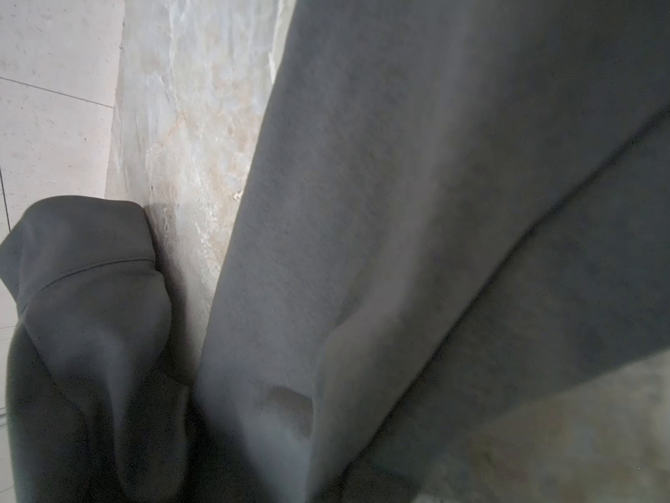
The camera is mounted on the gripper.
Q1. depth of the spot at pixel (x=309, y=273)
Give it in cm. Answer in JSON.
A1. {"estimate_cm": 10.3}

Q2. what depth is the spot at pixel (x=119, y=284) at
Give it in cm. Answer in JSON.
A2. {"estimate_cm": 18.8}

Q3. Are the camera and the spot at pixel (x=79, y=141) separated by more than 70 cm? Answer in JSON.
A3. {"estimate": false}

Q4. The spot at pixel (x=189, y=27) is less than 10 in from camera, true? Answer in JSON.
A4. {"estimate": true}

